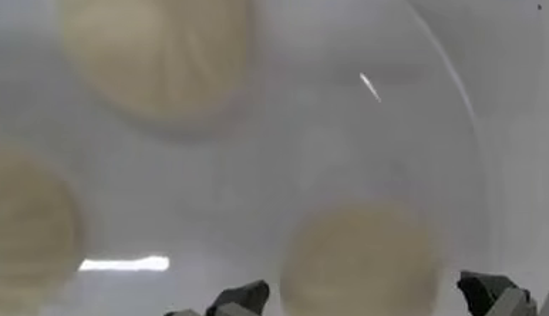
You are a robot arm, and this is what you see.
Q: What's the camera depth reading for the spot at pixel (420,182)?
1) 9.7 inches
2) 5.5 inches
A: 1
Q: What's the camera depth reading for the spot at pixel (364,311)?
1) 9.7 inches
2) 68.1 inches
3) 18.6 inches
4) 35.5 inches
A: 1
Q: What's the camera depth reading for the spot at pixel (394,141)?
1) 9.6 inches
2) 4.6 inches
A: 1
Q: What's the camera depth reading for the spot at pixel (497,271)?
1) 21.1 inches
2) 10.1 inches
A: 2
Q: What's the camera depth reading for the spot at pixel (403,188)?
1) 1.9 inches
2) 9.7 inches
3) 5.7 inches
4) 3.3 inches
A: 2
Q: What's the camera depth reading for the spot at pixel (350,268)?
1) 2.8 inches
2) 9.3 inches
3) 5.1 inches
4) 1.5 inches
A: 2
Q: please estimate depth for the spot at pixel (194,177)
1) 17.6 inches
2) 9.2 inches
A: 2
